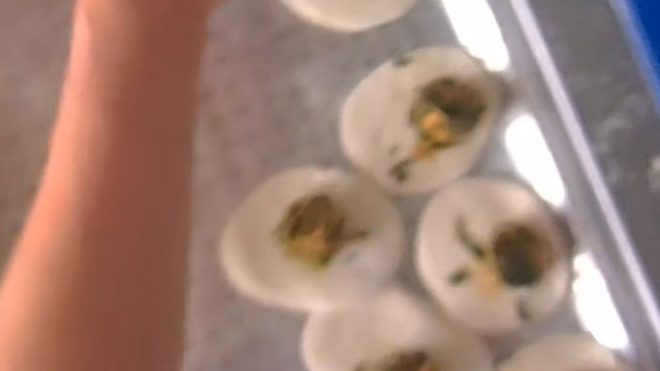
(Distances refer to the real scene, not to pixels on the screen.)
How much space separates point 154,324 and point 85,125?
8.0 cm

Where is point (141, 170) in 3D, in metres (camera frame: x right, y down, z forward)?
(-0.071, -0.006, 0.299)

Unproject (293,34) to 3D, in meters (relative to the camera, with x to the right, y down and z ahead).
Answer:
(-0.021, -0.092, 0.470)

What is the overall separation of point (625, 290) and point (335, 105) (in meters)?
0.21

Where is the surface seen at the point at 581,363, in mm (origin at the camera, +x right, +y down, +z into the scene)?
(150, 106, 433)

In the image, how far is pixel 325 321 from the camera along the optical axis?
44.8 centimetres

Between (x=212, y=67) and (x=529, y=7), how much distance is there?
19.2 cm

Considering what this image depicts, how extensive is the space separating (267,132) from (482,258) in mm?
151

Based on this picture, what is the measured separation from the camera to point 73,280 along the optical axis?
10.84 inches

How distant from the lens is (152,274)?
299 mm

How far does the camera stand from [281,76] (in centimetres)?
46.9

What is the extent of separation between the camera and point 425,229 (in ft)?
1.50

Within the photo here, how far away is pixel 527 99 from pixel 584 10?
0.06 meters

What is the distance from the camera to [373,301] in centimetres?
45.0

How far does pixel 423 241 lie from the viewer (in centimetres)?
45.5

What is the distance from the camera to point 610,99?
42.8cm

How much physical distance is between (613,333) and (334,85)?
0.746 ft

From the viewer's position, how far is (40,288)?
27.2 cm
